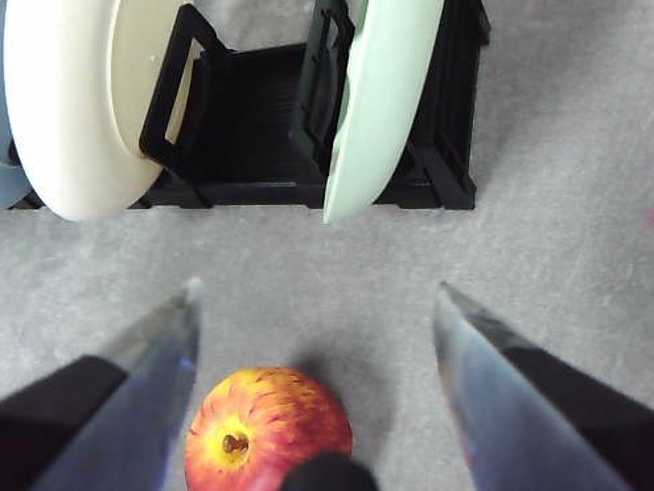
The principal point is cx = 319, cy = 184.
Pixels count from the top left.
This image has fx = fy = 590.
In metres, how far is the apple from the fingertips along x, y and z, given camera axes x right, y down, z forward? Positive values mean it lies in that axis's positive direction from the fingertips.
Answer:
(-0.022, 0.073, 0.118)
